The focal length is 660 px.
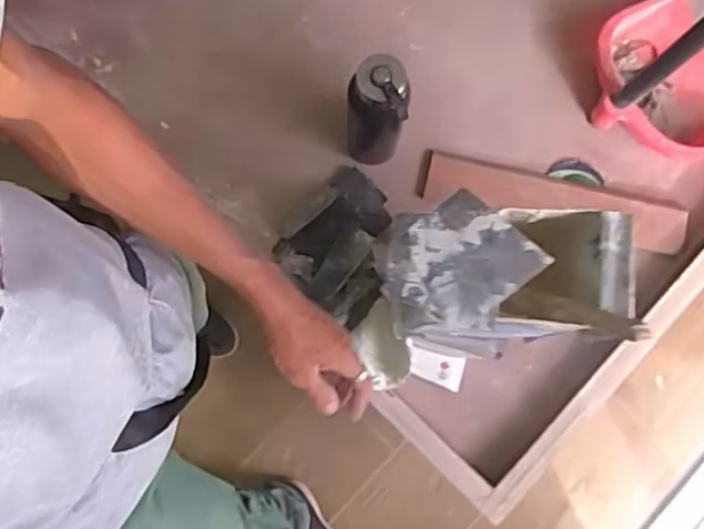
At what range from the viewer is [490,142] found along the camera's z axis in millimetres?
1085

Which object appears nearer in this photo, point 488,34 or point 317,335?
point 317,335

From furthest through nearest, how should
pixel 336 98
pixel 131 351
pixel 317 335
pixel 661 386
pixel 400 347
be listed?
pixel 661 386 > pixel 336 98 > pixel 400 347 > pixel 317 335 > pixel 131 351

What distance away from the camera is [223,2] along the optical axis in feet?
3.669

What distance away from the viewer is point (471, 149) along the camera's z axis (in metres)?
1.085

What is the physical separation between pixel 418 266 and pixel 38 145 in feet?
1.044

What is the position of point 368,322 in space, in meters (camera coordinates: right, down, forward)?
(0.022, 0.082, 0.997)

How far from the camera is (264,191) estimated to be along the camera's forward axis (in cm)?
105.6

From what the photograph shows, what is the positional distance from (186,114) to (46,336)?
0.798m

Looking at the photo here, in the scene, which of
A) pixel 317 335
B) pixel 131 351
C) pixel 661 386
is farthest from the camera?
pixel 661 386

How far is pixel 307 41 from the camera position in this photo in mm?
1092

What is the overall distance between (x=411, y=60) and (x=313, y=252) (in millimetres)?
369

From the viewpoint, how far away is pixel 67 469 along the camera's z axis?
1.365 feet

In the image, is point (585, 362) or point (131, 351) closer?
point (131, 351)

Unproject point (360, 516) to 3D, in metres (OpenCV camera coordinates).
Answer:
(0.013, 0.477, 1.311)

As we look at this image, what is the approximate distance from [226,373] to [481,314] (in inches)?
35.43

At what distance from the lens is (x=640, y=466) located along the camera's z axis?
1.371 m

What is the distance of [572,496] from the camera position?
1308 mm

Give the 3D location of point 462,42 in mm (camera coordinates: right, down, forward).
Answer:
(183, -375, 1099)

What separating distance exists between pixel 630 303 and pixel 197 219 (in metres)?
0.368

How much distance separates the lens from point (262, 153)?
1.067 metres

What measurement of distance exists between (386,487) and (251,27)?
0.893m

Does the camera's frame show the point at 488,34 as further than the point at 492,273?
Yes
